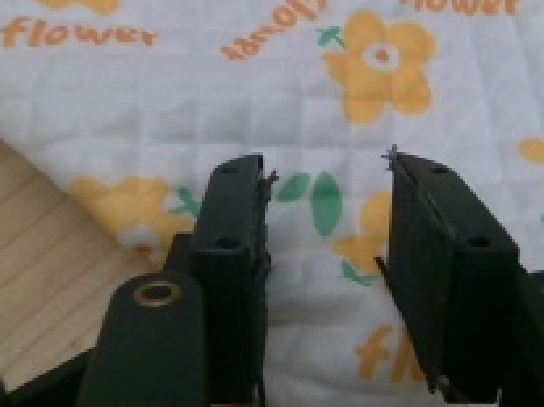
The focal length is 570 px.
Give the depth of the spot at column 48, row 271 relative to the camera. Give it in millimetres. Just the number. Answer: 118
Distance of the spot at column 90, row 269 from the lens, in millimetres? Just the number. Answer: 119
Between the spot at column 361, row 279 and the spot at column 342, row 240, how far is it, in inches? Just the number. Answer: 0.3
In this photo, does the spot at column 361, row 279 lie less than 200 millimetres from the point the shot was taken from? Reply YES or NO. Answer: YES
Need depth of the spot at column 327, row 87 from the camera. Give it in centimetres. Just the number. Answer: 12.6
